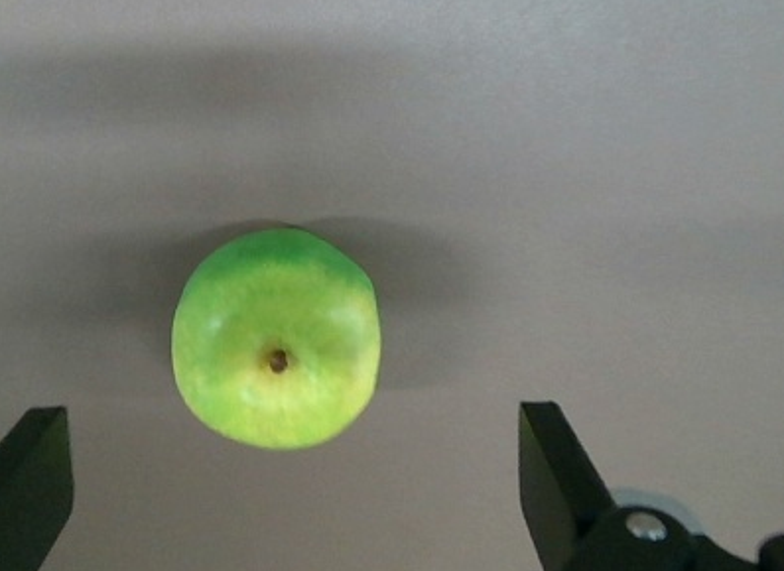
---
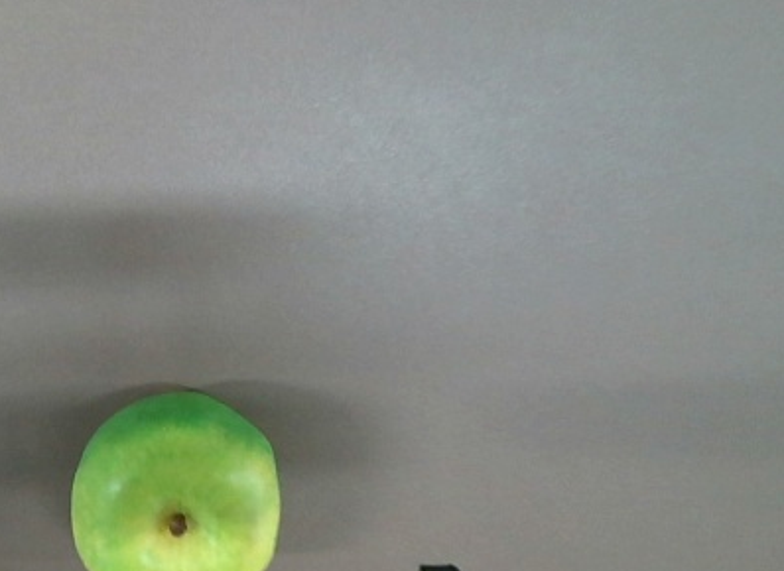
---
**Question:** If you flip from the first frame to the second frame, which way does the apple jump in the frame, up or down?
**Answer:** down

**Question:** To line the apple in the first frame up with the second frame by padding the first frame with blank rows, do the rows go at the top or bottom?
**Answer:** top

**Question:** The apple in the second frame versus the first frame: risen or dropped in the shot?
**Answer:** dropped

